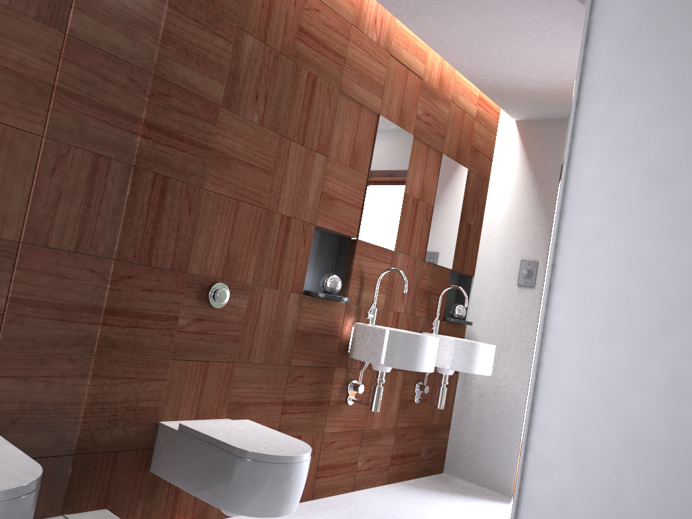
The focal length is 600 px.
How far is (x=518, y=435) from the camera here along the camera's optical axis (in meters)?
1.04

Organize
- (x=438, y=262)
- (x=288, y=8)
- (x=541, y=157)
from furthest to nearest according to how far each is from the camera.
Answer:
1. (x=288, y=8)
2. (x=438, y=262)
3. (x=541, y=157)

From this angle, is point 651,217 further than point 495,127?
No

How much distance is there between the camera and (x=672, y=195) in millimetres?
973

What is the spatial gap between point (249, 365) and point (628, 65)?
3.44 ft

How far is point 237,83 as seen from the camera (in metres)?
1.71

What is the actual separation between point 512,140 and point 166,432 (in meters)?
1.18

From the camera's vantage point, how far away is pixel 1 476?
1.31 meters

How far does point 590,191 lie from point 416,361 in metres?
0.46

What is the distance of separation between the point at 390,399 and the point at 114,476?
3.30ft

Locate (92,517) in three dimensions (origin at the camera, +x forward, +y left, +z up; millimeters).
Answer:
(1794, 760, -772)

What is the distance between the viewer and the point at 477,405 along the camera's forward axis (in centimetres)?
110

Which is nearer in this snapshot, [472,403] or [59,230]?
[472,403]

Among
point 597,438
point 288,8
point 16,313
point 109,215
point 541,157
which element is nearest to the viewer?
point 597,438

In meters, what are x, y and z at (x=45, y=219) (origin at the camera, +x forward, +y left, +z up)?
(1.78, 0.89, 0.12)

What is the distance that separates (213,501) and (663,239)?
117cm

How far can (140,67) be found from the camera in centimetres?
198

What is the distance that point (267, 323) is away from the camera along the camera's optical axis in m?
1.47

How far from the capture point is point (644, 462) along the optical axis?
3.06 ft

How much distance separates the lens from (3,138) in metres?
1.68

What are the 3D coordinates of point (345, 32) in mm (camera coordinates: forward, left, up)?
(1475, 1, 558)

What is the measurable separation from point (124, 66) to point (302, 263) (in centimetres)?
101

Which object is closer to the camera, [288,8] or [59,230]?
[288,8]
